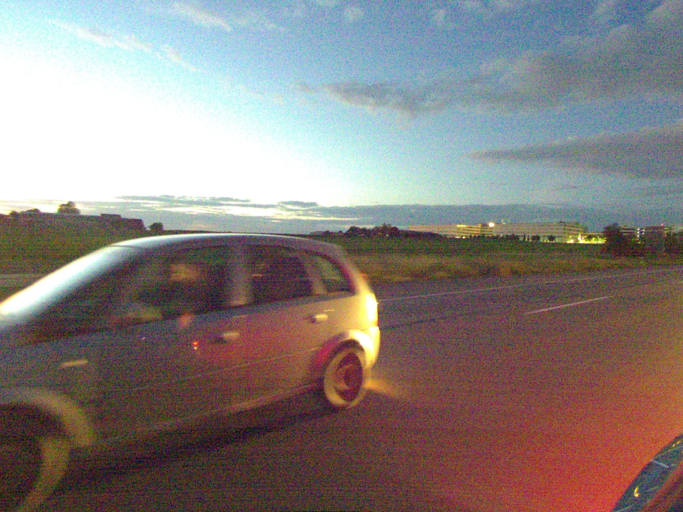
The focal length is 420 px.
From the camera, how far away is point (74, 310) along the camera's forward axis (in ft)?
10.5

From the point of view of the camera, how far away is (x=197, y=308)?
449 cm

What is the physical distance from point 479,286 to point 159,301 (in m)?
16.0

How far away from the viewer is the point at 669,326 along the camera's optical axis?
29.1 feet

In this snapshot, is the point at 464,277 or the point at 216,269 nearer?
the point at 216,269

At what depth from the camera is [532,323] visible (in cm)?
896

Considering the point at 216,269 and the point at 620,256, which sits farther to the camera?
the point at 620,256

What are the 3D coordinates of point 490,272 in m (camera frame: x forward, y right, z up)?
(25.51, 8.79, -0.92)

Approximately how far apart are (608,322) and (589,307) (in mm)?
2607

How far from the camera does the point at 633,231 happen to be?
60.5 meters

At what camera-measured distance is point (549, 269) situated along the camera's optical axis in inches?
1202

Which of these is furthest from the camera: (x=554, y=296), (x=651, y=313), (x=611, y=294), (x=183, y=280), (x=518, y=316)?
(x=611, y=294)

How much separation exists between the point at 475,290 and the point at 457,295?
90.7 inches

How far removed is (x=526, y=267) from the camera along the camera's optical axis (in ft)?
98.0

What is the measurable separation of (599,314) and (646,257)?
53.9 metres

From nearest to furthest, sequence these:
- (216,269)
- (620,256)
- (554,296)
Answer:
(216,269)
(554,296)
(620,256)

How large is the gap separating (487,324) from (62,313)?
763cm

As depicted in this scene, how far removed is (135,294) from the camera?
3.19 metres

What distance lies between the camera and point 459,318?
9241 mm

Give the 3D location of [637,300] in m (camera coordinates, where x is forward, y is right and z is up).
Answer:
(13.29, 8.96, -1.30)

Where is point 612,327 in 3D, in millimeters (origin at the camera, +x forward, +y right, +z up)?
(8594, 5319, -1360)

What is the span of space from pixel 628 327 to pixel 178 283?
8938 mm

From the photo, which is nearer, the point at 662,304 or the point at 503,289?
the point at 662,304
